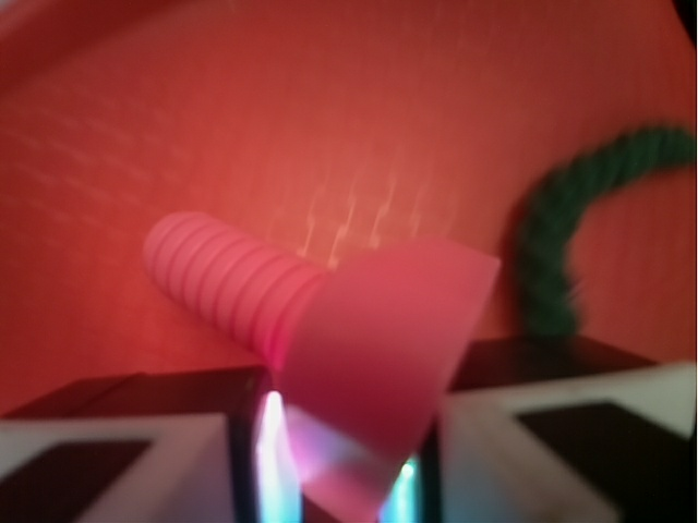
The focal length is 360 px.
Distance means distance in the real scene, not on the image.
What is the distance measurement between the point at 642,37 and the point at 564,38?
32mm

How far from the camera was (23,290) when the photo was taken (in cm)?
8.1

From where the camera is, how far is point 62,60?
8.8 centimetres

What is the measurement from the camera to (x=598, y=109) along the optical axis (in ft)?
0.31

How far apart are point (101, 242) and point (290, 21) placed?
7.4cm

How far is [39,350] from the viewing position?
0.08 meters

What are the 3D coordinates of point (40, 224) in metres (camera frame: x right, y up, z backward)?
(-0.071, 0.010, -0.083)

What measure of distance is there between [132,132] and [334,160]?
51mm

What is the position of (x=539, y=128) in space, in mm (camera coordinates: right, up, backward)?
(55, 37, -93)

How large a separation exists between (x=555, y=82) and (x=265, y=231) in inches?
3.51

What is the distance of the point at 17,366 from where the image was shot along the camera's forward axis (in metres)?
0.08

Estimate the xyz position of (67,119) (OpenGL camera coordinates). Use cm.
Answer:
(-6.7, 3.8, -8.6)

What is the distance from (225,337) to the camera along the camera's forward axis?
8.3 centimetres

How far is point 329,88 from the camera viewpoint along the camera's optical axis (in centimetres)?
9.0

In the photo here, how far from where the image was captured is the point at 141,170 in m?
0.09

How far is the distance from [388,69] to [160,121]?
59 mm

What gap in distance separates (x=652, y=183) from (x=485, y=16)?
6.6cm

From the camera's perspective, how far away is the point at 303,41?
3.59 inches
